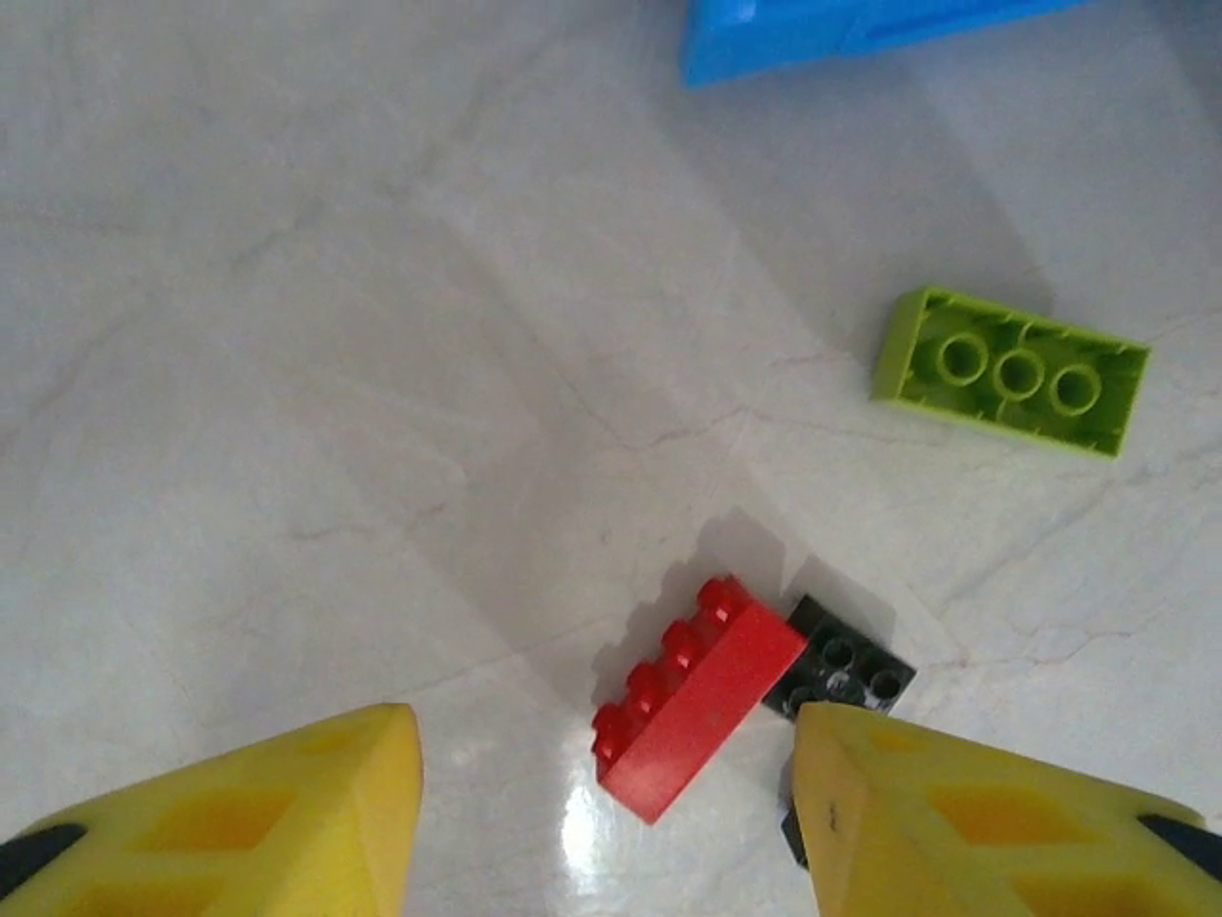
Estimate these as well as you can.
How broad is the solid red lego at (732, 650)? 3.1 cm
Figure out the length of the solid red lego at (732, 650). 6.3 cm
How far should the jaws open to grab the green lego at (965, 358)? 3.2 cm
How far is the green lego at (965, 358) from where the picture was taken? 20.4 cm
Quick question, how long is the green lego at (965, 358)? 6.6 cm
